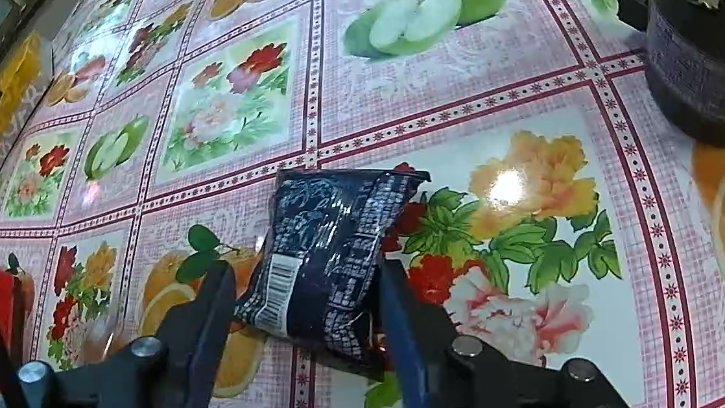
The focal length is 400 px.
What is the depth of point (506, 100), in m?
0.136
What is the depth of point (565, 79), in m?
0.125
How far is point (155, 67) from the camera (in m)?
0.320
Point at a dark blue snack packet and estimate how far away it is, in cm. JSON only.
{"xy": [305, 294], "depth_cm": 12.0}
